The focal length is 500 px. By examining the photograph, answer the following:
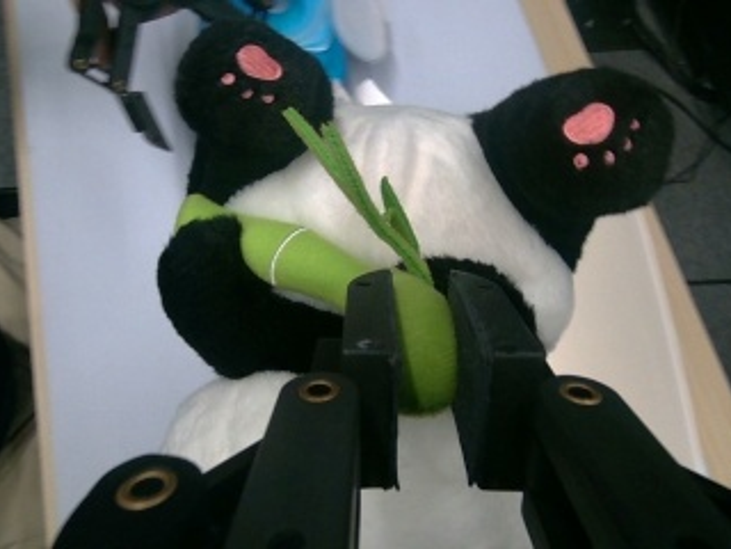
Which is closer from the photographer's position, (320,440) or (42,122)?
(320,440)

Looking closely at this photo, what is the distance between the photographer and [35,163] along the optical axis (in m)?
0.41

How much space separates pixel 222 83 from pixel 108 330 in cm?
28.6

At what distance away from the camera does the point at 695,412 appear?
46.5cm

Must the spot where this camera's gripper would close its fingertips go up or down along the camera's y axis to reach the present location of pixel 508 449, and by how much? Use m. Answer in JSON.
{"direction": "down", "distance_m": 0.021}

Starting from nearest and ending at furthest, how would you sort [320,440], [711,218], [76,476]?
[320,440], [76,476], [711,218]

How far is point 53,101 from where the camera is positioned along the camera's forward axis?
0.42 meters

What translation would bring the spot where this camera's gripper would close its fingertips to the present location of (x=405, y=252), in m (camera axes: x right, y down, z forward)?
(0.000, -0.012, 0.015)

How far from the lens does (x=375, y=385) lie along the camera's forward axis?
0.07 metres

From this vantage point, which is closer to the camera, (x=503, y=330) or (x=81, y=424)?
(x=503, y=330)

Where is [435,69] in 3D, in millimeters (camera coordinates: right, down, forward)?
(71, -209, 505)

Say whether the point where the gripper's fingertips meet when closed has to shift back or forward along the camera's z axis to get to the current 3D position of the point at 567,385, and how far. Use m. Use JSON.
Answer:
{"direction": "back", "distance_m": 0.042}

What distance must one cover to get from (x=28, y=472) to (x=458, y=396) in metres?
0.48

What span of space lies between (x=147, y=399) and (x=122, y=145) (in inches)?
8.46

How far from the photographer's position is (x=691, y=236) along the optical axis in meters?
1.35

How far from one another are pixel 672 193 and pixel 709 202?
0.12 m

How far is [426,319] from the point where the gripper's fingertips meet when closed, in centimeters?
1.7

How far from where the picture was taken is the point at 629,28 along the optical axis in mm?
1525

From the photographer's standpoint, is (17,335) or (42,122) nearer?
(42,122)

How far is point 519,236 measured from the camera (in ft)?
0.52

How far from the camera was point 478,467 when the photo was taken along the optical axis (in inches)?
3.12

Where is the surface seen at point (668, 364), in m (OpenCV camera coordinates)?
(0.273, 0.081, 0.442)

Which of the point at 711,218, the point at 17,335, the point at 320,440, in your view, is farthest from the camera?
the point at 711,218

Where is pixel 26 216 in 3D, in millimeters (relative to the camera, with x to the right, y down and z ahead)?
(-269, -46, 393)

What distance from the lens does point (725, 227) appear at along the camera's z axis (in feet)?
4.55

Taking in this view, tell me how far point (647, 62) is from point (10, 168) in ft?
5.72

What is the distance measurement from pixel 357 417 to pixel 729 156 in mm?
1825
